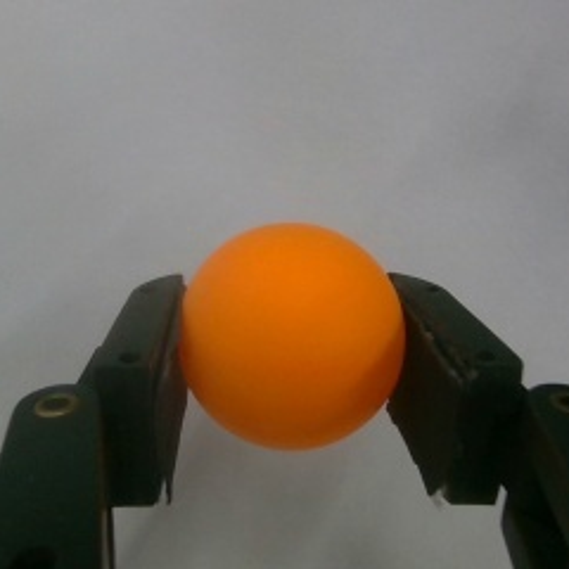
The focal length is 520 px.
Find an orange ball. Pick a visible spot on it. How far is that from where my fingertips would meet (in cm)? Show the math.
Where the fingertips would meet: at (278, 318), depth ≈ 11.4 cm
Orange ball: at (292, 340), depth ≈ 6.5 cm
Forward = object depth - fingertip depth = 6.5 - 11.4 = -4.9 cm
Right of the fingertips ≈ -0.2 cm
Down from the fingertips ≈ 0.0 cm
Distance = √(forward² + right² + down²) = √((-4.9)² + (-0.2)² + 0.0²) = 4.9 cm
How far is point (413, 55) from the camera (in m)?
0.248
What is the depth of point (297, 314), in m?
0.065
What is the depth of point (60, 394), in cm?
6.9
